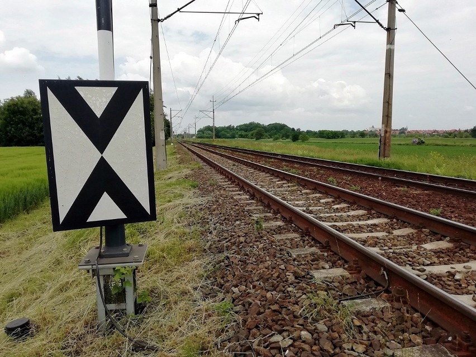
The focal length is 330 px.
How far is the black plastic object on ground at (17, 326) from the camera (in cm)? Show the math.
Opposite edges: (4, 328), (30, 328)
True size ≈ 19.8 cm
Size in pixels = 30 - 4 = 26 px
Depth = focal length × true size / size in pixels = 330 × 19.8 / 26 = 251.3 cm
